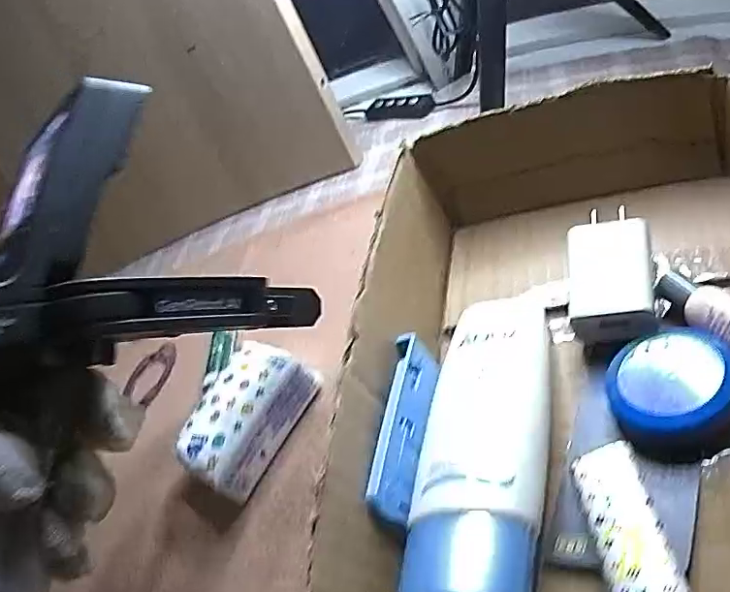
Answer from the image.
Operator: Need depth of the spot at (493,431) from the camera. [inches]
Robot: Approximately 7.6 in
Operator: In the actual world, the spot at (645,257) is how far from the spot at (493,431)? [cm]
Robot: Approximately 9.7 cm
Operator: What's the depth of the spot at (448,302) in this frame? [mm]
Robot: Approximately 293 mm
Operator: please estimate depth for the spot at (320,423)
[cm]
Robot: Approximately 29.2 cm
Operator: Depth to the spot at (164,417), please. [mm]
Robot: Approximately 376 mm
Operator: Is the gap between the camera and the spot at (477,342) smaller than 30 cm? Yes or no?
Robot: Yes
